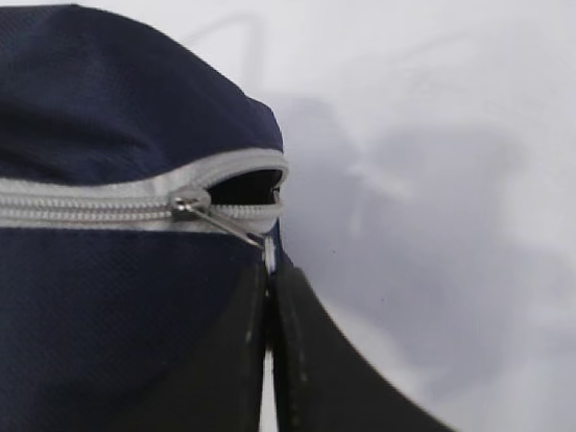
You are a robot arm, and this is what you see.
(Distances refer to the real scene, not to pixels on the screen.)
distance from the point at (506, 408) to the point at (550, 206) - 4.9 inches.
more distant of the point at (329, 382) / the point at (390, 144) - The point at (390, 144).
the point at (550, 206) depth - 12.4 inches.
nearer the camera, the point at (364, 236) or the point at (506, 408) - The point at (506, 408).
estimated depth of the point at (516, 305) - 11.3 inches.
